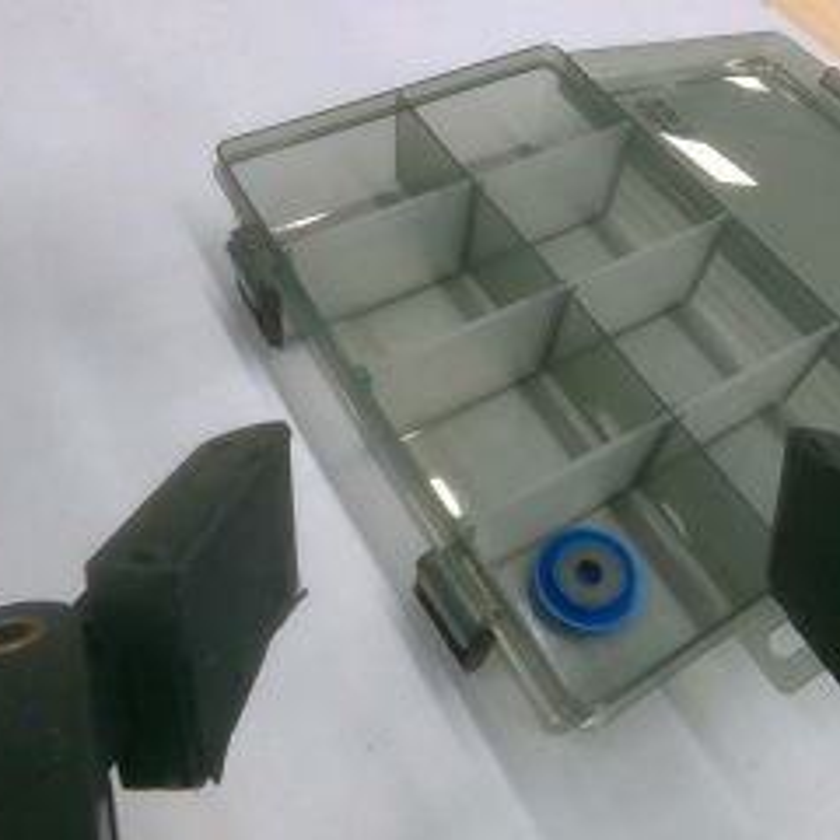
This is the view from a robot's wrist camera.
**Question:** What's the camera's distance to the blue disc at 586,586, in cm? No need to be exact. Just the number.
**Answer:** 20

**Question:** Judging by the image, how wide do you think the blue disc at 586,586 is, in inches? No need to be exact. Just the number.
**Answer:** 1

